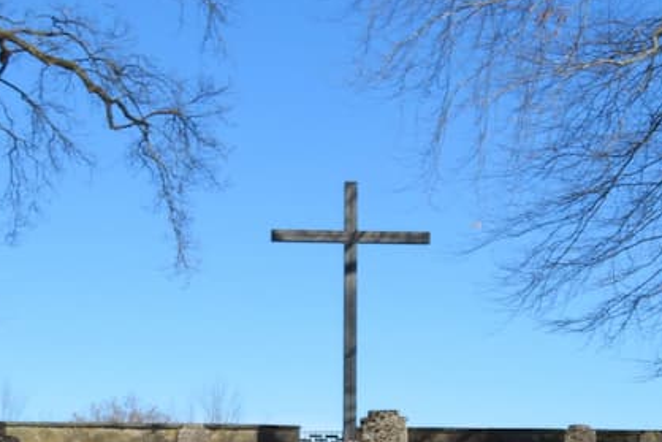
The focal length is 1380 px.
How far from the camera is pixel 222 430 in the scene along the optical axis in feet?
89.6

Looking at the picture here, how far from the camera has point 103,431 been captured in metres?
27.9

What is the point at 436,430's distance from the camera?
2488 cm

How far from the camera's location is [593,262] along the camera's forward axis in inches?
828

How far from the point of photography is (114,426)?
27.9m

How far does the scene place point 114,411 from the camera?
151ft
